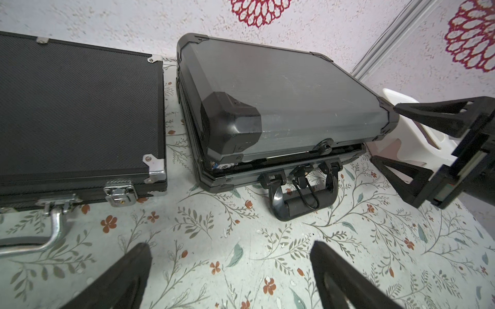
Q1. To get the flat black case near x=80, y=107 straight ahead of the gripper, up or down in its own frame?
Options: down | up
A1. up

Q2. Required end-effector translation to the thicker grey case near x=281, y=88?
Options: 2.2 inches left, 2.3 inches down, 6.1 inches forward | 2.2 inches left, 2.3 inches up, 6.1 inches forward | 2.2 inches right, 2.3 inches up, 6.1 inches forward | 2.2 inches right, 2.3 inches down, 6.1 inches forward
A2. 2.2 inches right, 2.3 inches up, 6.1 inches forward

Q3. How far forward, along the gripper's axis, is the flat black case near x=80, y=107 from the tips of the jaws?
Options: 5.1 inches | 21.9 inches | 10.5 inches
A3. 5.1 inches

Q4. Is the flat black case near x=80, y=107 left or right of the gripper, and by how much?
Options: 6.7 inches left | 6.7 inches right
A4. 6.7 inches left

